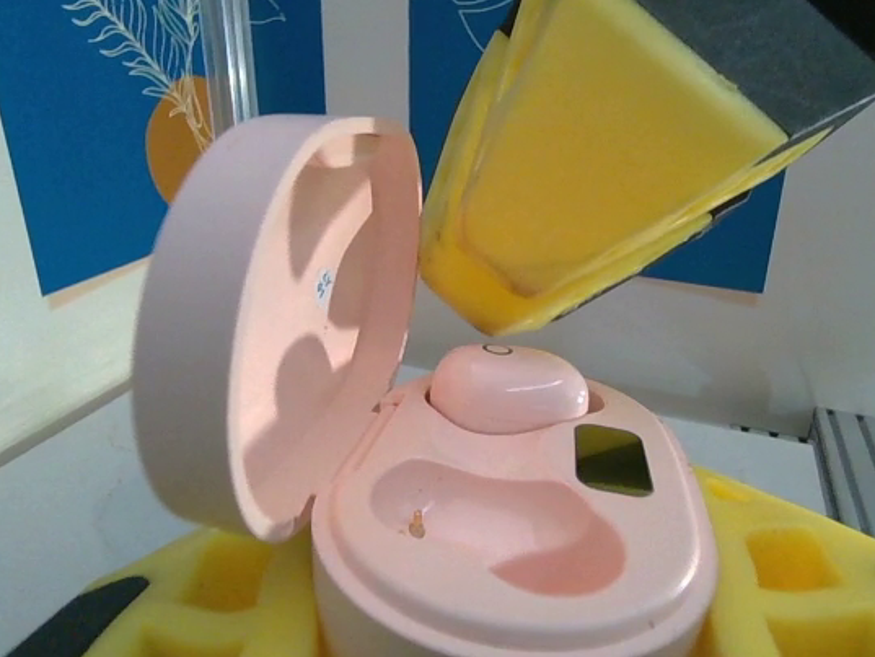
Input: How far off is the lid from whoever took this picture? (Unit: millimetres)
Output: 60 mm
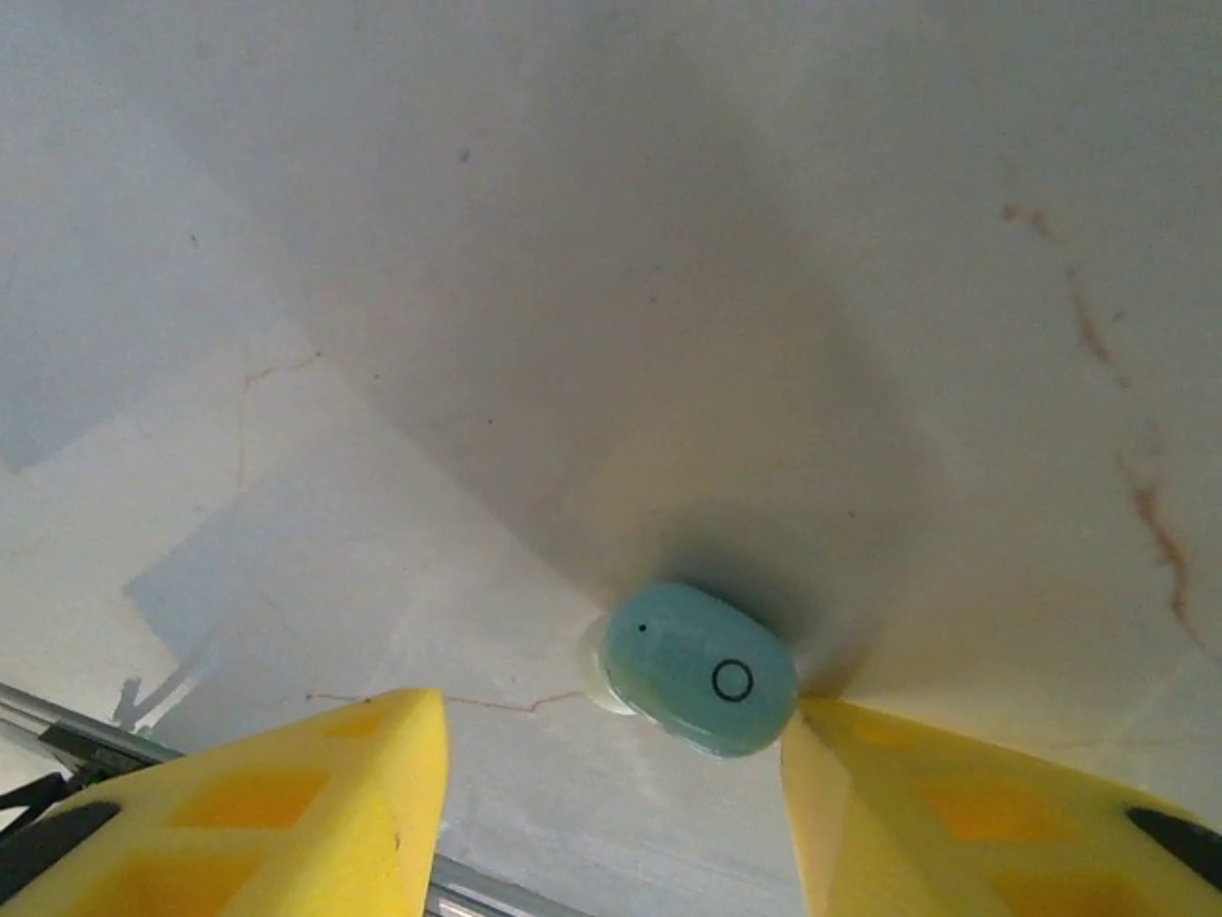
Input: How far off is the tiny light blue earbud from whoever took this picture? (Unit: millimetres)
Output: 78 mm
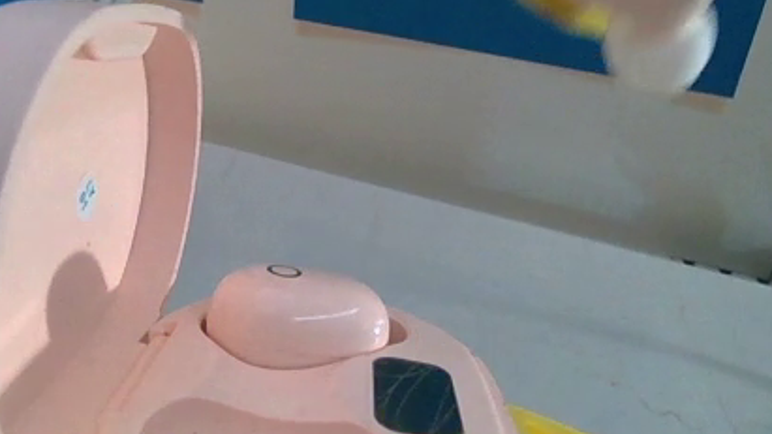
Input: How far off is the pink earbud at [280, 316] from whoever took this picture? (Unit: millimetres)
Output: 84 mm
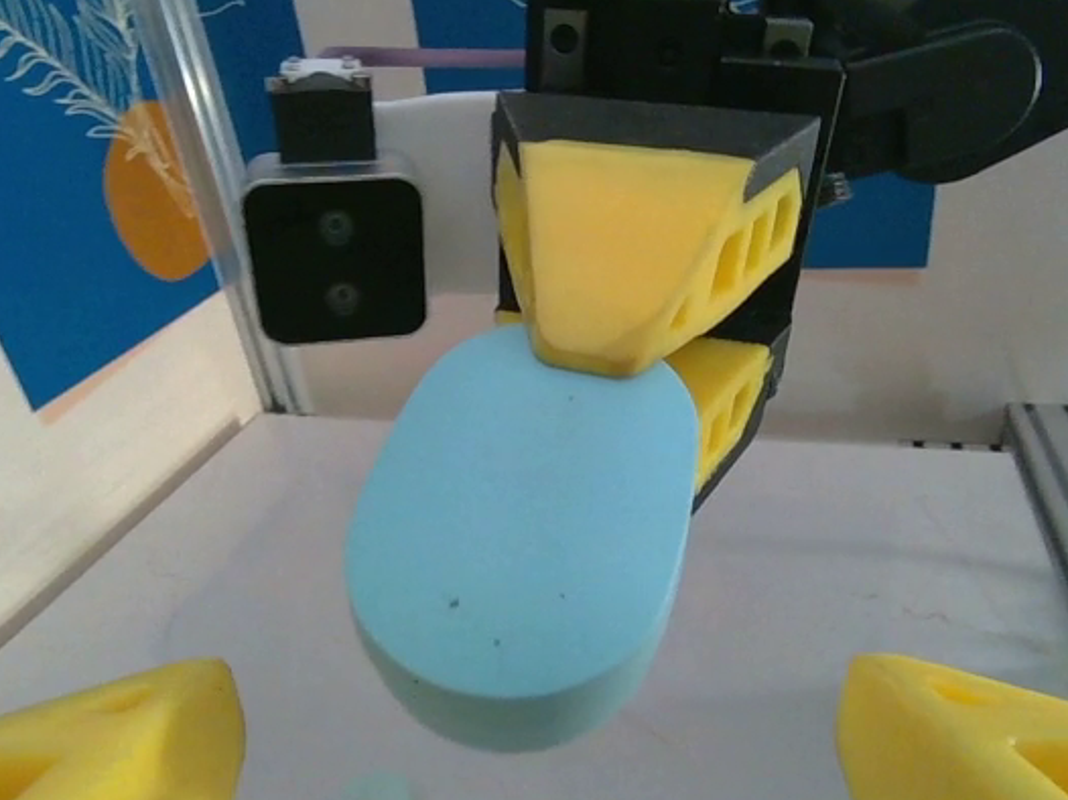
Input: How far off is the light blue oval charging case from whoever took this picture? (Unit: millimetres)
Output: 91 mm
